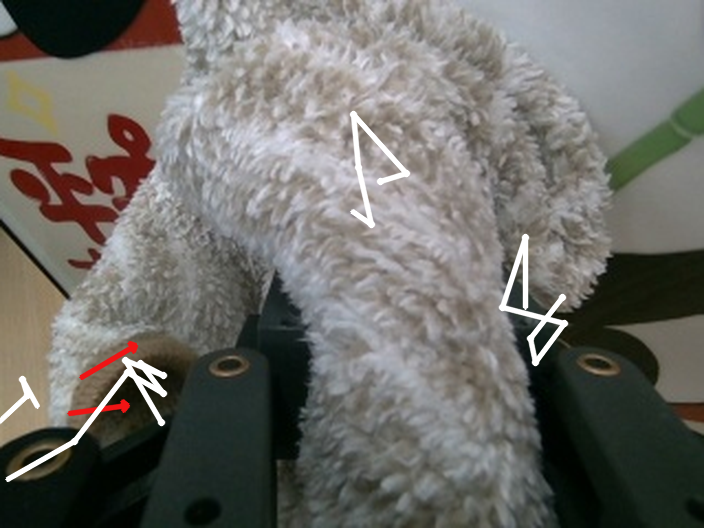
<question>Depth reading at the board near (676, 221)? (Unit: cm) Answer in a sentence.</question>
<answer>The board near (676, 221) sits about 10.8cm away.</answer>
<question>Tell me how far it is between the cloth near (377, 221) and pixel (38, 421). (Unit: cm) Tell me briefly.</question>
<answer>Somewhere around 27.8cm.</answer>
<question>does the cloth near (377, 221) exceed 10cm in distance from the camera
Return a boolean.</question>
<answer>false</answer>
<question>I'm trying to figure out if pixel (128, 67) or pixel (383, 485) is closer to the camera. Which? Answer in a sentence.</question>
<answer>Pixel (383, 485) sits closer.</answer>
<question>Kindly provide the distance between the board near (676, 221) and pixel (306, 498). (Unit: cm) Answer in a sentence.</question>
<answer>The distance is about 9.9cm.</answer>
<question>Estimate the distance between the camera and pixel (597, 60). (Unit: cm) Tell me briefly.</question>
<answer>Maybe 9.3cm.</answer>
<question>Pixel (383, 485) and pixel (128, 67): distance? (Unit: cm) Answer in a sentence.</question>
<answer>The distance is about 12.2cm.</answer>
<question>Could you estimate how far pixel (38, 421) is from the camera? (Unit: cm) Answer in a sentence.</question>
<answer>It's about 26.3cm away.</answer>
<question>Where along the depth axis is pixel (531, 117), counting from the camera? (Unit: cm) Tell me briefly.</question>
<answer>Roughly 8.5cm.</answer>
